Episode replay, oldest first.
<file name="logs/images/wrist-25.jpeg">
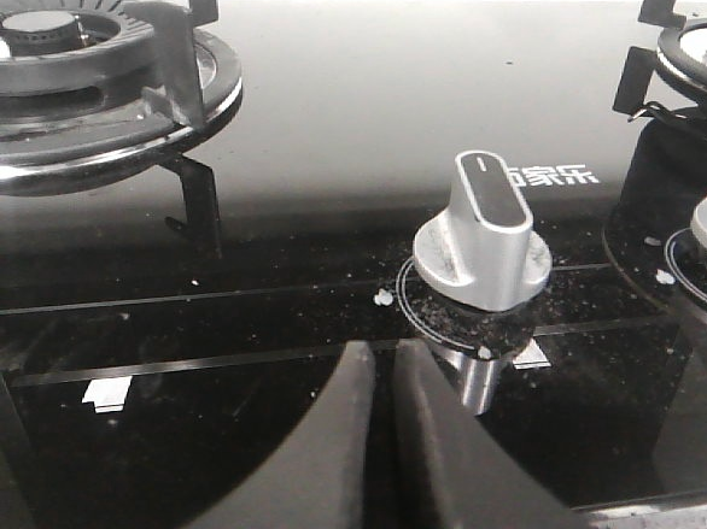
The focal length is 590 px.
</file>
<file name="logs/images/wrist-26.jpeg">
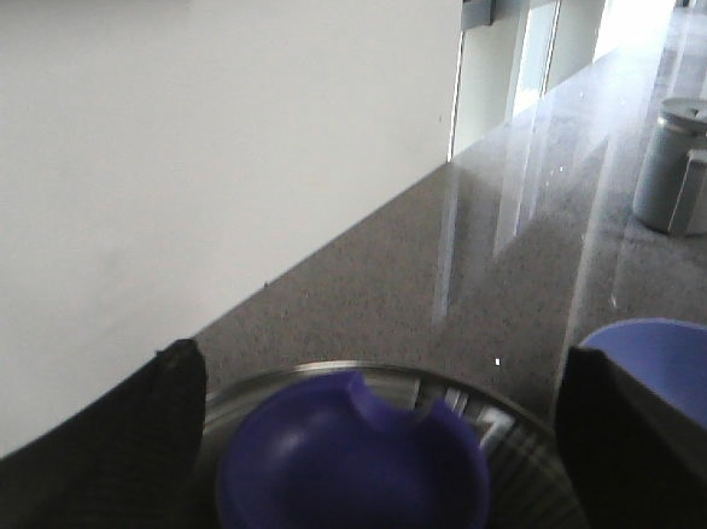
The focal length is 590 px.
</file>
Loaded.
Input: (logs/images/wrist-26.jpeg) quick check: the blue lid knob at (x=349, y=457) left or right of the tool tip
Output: left
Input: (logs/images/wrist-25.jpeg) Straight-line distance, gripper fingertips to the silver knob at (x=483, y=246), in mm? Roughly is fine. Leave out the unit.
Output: 63
